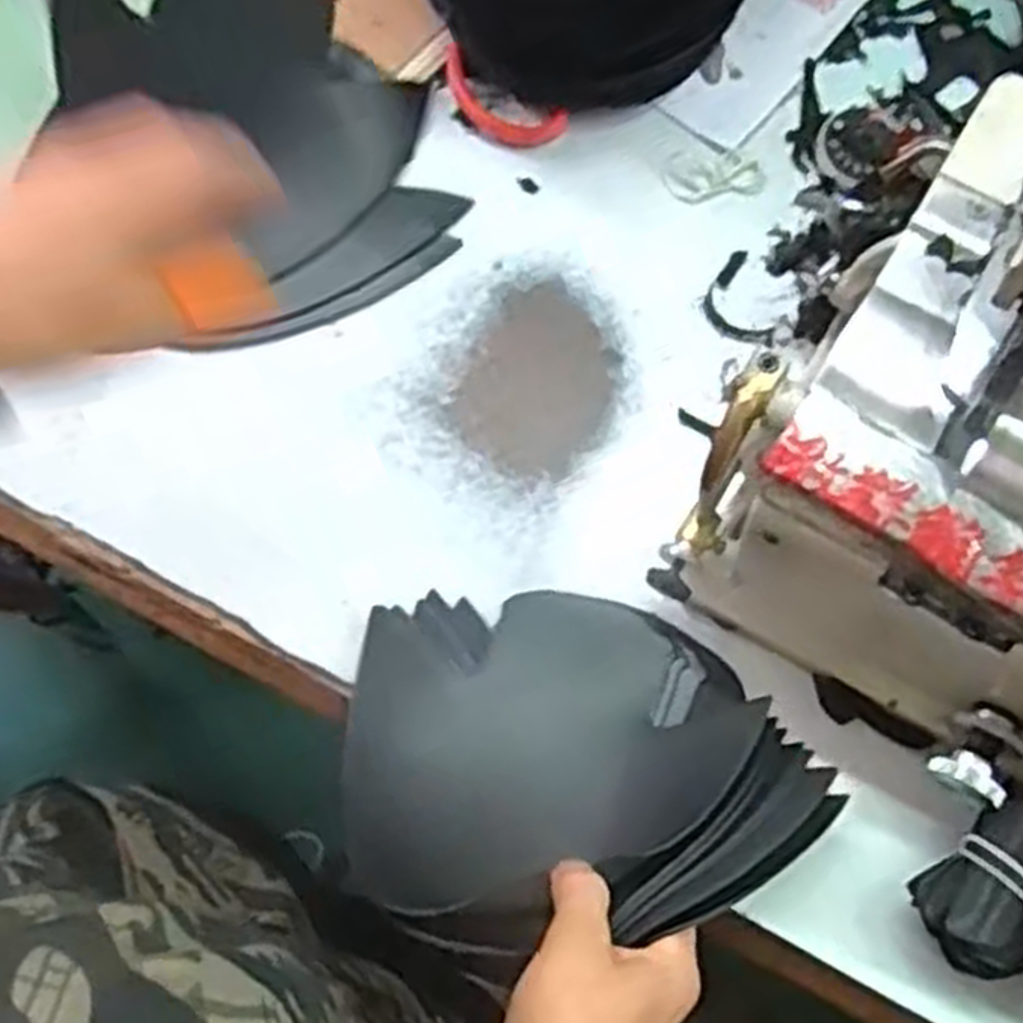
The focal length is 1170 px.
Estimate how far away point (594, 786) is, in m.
0.481
